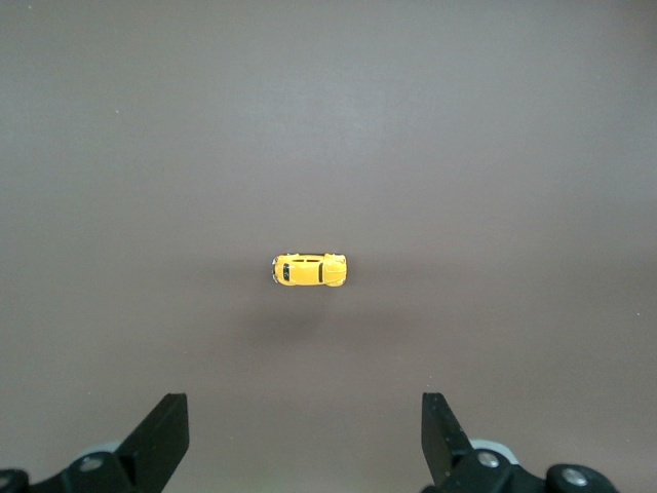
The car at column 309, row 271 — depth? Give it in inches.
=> About 22.4 inches.
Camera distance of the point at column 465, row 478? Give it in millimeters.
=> About 100 millimeters.
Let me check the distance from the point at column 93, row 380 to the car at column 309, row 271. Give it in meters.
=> About 0.403 meters.
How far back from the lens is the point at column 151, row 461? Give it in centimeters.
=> About 12.3 centimeters.
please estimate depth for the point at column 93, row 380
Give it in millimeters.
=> About 639 millimeters.
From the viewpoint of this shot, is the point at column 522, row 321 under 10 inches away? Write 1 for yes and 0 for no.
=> 0
